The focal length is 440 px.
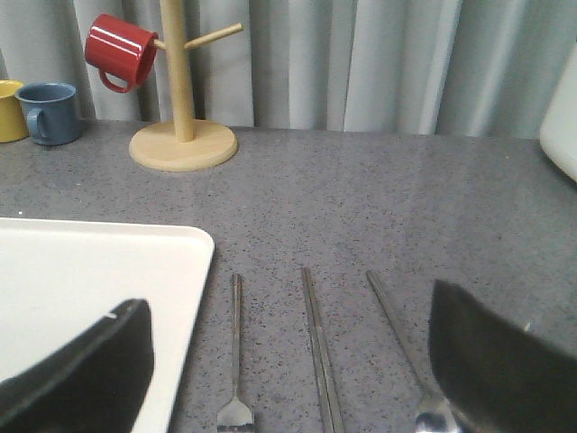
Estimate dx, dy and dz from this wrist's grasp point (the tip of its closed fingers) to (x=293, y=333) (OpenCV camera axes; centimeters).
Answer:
(0.3, 7.2, 24.8)

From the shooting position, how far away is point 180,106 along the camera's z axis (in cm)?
60.6

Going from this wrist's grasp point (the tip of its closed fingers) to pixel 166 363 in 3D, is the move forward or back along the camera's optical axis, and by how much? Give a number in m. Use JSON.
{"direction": "forward", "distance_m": 0.219}

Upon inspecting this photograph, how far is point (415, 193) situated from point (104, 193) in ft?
1.243

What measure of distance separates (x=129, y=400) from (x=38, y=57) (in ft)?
2.334

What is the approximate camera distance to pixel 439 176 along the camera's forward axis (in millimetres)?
593

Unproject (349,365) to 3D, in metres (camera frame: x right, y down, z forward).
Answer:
(0.049, 0.122, 0.341)

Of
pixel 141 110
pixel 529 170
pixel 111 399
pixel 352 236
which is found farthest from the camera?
pixel 141 110

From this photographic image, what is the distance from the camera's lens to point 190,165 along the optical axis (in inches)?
23.06

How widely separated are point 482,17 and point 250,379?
1.910ft

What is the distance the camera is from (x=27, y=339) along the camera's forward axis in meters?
0.349

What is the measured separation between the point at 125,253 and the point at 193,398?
178 millimetres

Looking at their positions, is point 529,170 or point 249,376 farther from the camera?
point 529,170

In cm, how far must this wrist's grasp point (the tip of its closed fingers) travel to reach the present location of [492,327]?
4.7

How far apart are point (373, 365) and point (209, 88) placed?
19.55 inches

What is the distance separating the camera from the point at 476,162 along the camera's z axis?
0.628 m

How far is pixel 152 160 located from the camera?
586 millimetres

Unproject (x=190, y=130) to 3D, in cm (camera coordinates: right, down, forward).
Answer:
(-13.4, -10.7, 62.9)

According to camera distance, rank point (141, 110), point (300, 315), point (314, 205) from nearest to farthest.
point (300, 315) < point (314, 205) < point (141, 110)

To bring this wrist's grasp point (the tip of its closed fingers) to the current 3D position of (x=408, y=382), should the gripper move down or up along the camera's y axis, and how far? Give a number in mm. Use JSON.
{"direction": "down", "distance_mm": 98}

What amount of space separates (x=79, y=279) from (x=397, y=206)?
1.144 ft

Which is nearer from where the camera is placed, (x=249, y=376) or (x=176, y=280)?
(x=249, y=376)

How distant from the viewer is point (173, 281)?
0.407m

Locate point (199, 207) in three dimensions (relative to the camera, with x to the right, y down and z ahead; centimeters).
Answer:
(-10.0, 0.2, 51.4)

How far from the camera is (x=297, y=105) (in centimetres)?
70.2

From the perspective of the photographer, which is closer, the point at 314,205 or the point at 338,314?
the point at 338,314

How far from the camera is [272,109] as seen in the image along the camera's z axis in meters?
0.716
